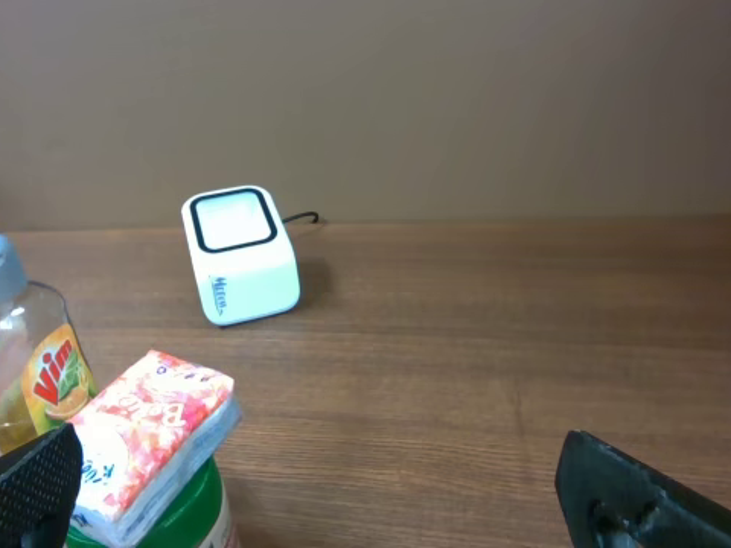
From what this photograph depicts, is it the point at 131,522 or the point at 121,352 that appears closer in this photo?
the point at 131,522

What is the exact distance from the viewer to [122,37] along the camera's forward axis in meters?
0.526

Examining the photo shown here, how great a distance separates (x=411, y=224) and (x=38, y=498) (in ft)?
1.818

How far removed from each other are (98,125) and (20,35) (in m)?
0.124

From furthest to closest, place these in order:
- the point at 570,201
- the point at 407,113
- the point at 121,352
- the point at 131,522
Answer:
the point at 570,201, the point at 407,113, the point at 121,352, the point at 131,522

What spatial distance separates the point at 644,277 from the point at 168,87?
538 mm

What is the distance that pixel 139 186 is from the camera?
61.9 centimetres

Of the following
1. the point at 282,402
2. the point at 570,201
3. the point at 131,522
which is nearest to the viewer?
the point at 131,522

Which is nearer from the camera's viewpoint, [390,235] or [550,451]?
[550,451]

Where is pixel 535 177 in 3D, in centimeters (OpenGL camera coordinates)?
(19.3, 11.1, -58.5)

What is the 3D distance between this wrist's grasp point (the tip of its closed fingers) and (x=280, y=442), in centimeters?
23.9

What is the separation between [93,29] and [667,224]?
0.677 m

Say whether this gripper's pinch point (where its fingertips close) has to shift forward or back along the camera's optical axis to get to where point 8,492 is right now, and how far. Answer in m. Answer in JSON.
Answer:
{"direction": "back", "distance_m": 0.026}

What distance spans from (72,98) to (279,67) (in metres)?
0.261

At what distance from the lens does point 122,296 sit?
1.603 ft

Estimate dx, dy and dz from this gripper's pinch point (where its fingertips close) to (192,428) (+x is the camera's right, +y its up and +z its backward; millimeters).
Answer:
(-58, -25, -91)

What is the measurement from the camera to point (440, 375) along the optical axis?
369 millimetres

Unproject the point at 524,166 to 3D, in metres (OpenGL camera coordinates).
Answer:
(0.179, 0.122, -0.579)

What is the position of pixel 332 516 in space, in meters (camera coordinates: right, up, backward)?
(-0.018, -0.134, -0.271)

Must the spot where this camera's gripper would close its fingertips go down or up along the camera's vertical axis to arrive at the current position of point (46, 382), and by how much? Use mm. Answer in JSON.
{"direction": "down", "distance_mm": 21}

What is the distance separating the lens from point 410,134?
56.7 centimetres

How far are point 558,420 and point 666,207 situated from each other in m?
0.387

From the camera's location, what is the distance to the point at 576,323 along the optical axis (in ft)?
1.376

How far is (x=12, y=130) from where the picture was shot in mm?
588

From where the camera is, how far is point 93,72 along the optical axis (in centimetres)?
54.7

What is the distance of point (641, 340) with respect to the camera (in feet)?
1.308

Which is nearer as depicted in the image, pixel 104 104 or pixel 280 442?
pixel 280 442
